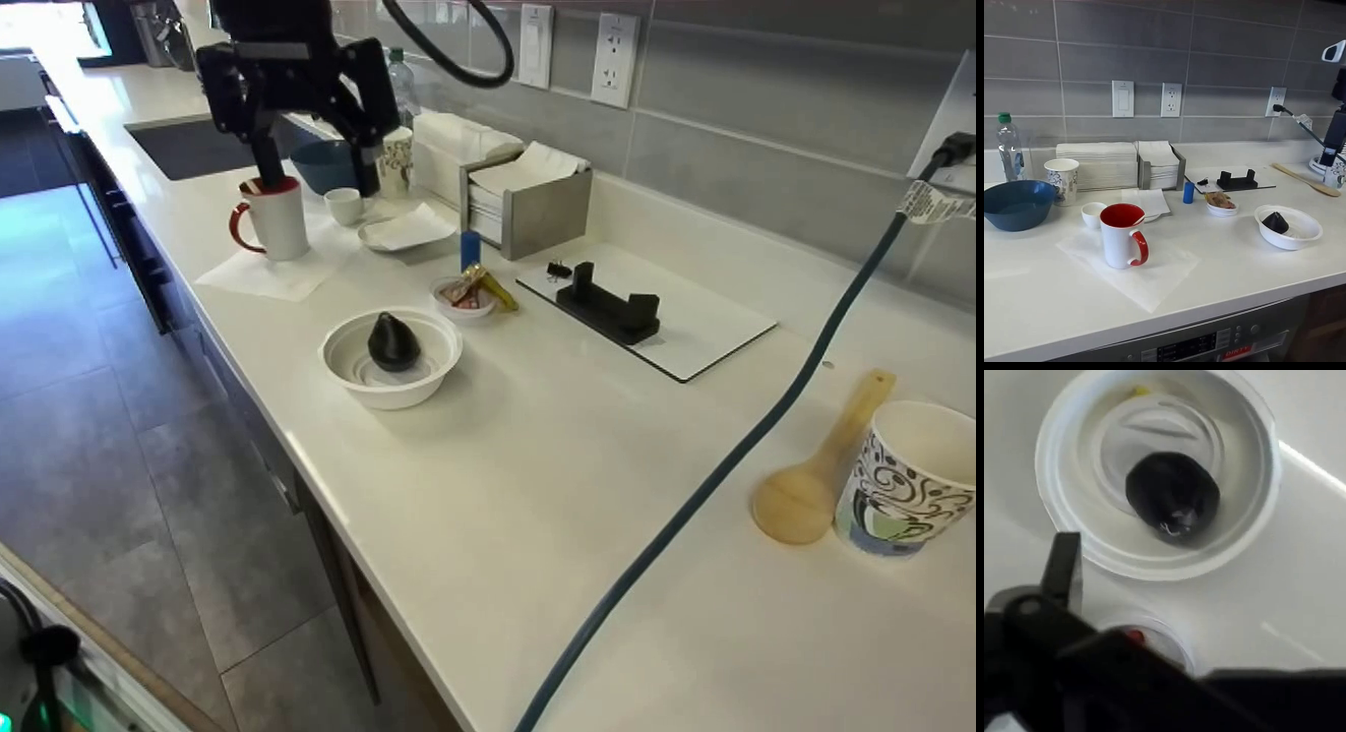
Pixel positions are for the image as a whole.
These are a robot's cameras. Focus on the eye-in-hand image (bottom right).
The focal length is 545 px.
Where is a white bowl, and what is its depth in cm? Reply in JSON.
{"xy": [1054, 455], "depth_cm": 34.6}
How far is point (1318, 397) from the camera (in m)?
0.370
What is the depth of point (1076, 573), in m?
0.138
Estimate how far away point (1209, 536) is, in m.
0.372
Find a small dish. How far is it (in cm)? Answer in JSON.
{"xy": [1179, 648], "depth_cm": 42.4}
